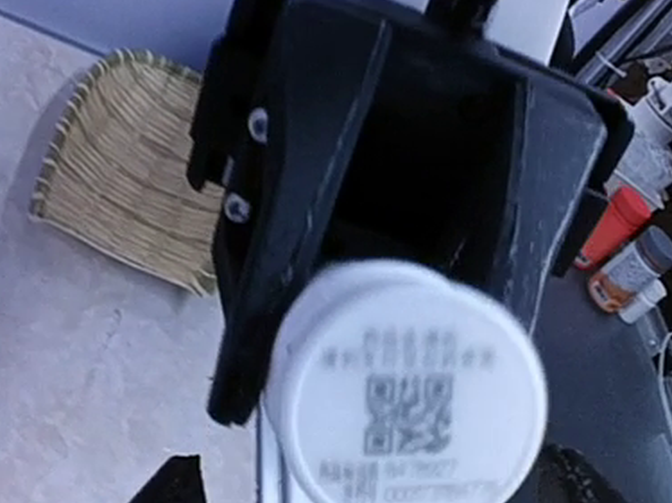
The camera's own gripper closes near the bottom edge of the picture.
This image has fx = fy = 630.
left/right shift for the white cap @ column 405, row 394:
Right 2 mm.
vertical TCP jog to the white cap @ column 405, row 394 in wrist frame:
Up 44 mm.
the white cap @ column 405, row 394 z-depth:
56 mm.
